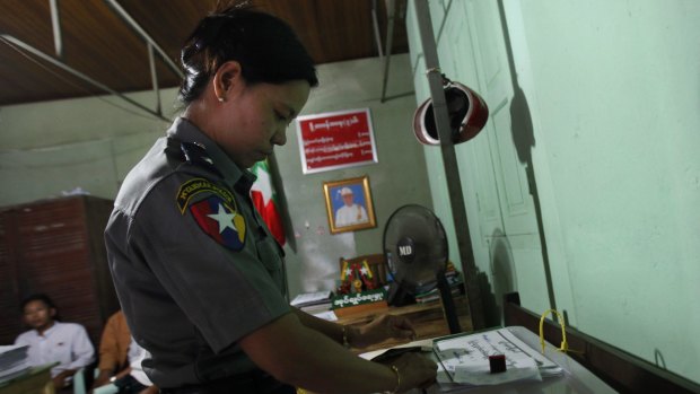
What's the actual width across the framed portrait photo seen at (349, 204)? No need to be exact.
34 cm.
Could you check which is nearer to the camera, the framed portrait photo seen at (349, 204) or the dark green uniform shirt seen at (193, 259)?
The dark green uniform shirt.
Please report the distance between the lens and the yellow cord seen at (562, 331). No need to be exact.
139 cm.
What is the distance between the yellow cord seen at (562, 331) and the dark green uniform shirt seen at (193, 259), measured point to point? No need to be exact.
88 cm.
